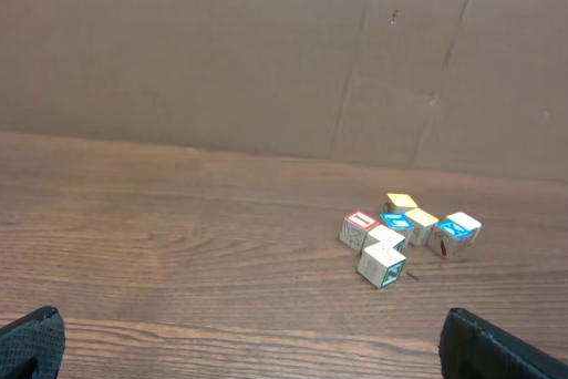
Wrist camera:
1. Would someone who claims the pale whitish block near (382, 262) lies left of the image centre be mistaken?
Yes
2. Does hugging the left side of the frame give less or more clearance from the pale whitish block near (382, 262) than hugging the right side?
More
